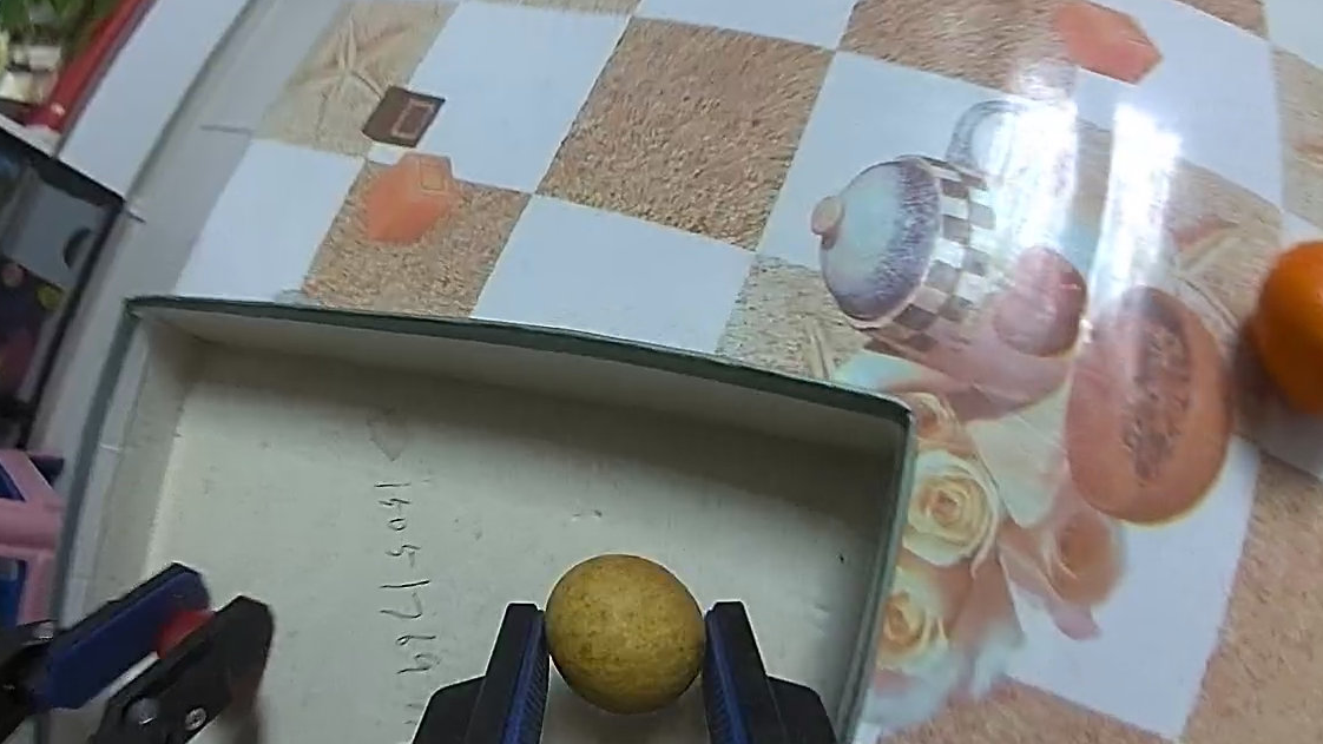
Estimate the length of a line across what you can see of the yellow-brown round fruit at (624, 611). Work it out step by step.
Actual span ~ 2.7 cm
Opposite edges: (624, 554), (624, 712)
Span in the image = 712 - 554 = 158 px
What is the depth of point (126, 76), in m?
0.995
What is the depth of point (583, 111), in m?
0.185
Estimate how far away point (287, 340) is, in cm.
17.4
